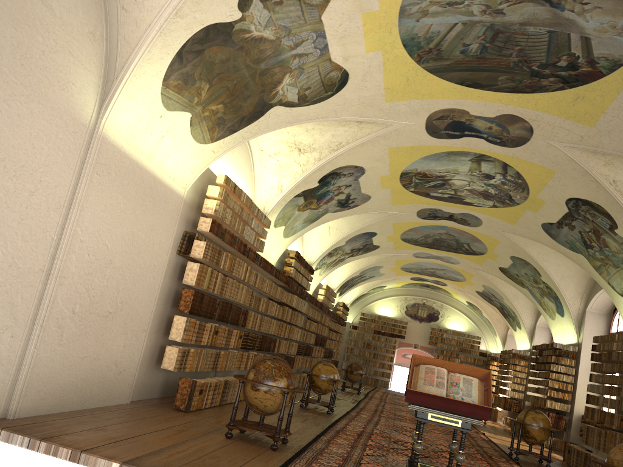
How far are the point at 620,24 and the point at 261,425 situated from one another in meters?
8.45

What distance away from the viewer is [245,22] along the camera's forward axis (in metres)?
8.25

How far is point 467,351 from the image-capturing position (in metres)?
37.0

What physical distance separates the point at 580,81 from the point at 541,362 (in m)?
15.0

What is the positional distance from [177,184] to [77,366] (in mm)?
3831

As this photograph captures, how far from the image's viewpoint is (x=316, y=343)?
26.3 metres

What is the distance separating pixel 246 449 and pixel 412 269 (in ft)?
81.5

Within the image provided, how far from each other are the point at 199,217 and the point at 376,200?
826 cm

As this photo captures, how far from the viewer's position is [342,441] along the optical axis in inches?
424

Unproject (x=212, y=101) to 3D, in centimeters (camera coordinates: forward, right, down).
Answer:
(952, -174, -253)

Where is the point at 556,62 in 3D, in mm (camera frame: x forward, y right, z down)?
(9485, 4316, -3190)

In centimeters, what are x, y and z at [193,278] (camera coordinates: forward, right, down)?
(1084, -238, 68)

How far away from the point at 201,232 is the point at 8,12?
593 cm

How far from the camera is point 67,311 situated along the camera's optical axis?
25.4 feet

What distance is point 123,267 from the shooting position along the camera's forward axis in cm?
898

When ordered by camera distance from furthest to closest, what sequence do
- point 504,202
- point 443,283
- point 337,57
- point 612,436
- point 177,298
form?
1. point 443,283
2. point 504,202
3. point 612,436
4. point 177,298
5. point 337,57

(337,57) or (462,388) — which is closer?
(462,388)

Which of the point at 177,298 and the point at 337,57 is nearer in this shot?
the point at 337,57

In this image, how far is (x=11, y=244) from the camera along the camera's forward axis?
6.58 m

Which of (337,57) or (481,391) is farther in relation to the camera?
(337,57)

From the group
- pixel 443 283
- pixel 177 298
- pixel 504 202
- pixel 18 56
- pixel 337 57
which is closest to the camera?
pixel 18 56

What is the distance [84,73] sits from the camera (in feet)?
24.0

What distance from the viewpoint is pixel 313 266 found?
911 inches
